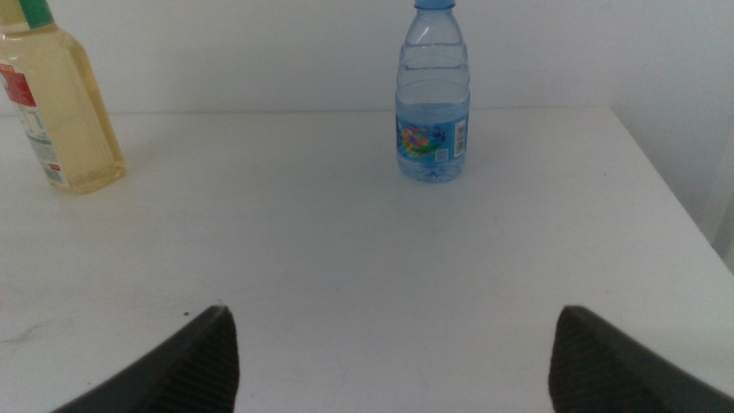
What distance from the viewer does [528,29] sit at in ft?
1.853

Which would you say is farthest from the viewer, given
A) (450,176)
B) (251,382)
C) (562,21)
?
(562,21)

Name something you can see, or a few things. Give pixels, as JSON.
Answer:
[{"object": "water bottle", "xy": [434, 98]}]

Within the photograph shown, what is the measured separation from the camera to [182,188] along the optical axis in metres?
0.492

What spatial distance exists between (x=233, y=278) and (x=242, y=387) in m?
0.100

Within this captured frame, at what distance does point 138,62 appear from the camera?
622 millimetres

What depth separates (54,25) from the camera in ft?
1.421

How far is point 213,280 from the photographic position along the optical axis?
37.4 cm

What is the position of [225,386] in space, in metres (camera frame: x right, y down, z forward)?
(-0.028, 0.037, 0.109)

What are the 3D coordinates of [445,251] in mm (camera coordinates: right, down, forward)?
(65, 32, 389)

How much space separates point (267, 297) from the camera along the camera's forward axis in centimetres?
35.6

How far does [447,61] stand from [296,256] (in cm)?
20.3

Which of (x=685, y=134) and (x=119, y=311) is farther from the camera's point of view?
(x=685, y=134)

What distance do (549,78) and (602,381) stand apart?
1.830 feet

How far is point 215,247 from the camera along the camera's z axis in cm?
40.9

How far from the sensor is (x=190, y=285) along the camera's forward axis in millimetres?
372

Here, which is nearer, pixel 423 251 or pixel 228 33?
pixel 423 251

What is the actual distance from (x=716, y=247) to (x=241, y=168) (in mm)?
581
